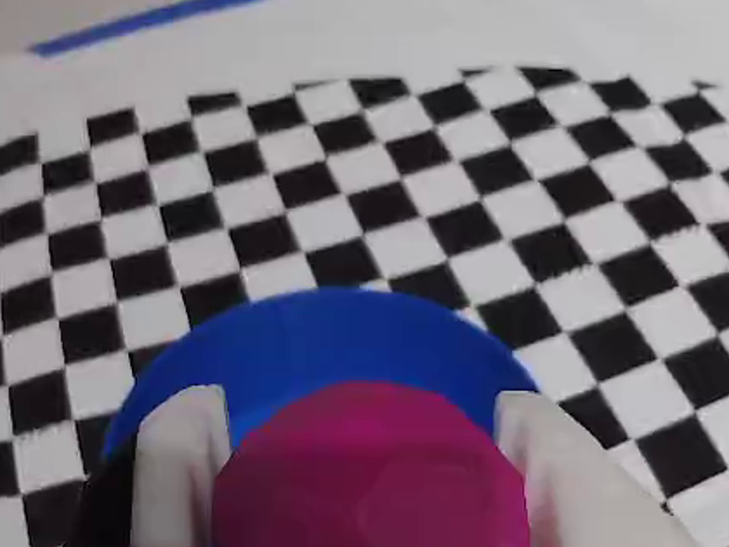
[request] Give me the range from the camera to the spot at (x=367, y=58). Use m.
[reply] 0.374 metres
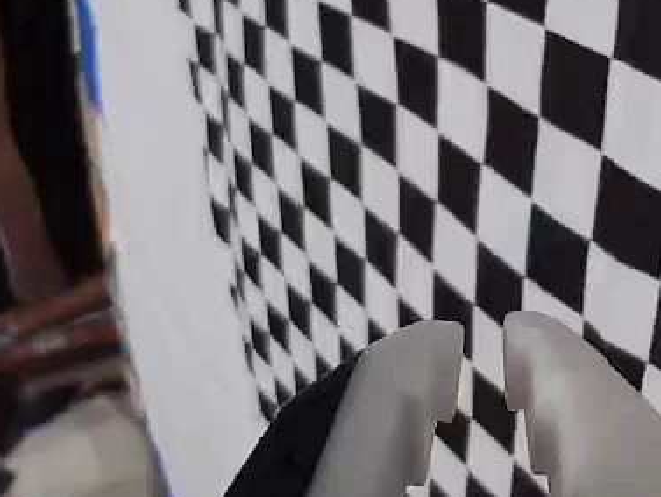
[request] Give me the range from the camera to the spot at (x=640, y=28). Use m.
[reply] 0.164 metres
